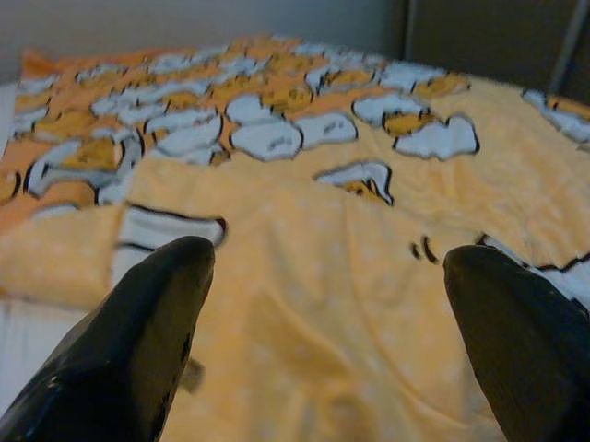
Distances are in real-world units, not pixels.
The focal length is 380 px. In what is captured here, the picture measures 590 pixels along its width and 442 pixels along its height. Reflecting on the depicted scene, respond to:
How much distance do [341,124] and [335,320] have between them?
0.376 m

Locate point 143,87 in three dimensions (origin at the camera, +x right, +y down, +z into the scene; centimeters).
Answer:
(-35.9, -31.3, 87.3)

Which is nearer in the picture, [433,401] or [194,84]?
[433,401]

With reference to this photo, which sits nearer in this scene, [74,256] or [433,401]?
[433,401]

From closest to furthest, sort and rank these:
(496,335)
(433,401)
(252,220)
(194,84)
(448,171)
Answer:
(496,335), (433,401), (252,220), (448,171), (194,84)

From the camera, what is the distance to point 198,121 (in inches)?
25.79

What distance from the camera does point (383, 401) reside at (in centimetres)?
24.0

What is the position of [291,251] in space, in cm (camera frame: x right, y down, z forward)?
(-0.4, 2.4, 29.0)

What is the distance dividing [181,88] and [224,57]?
0.280m

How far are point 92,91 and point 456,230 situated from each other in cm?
90.3

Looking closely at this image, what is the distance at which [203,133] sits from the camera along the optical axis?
1.996ft

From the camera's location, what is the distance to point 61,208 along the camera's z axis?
441mm

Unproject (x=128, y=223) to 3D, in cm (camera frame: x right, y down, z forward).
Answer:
(-14.9, 0.2, 33.2)

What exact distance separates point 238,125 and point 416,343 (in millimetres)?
466

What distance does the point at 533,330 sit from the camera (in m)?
0.066

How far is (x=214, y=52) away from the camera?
3.667ft

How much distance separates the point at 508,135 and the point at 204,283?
0.525m

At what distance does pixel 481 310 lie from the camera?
0.084m

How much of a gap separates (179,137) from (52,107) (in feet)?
1.382

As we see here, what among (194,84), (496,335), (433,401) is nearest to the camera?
(496,335)

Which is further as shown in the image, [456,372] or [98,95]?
[98,95]

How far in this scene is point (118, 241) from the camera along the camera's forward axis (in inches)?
12.68

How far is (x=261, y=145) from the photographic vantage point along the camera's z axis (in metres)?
0.546
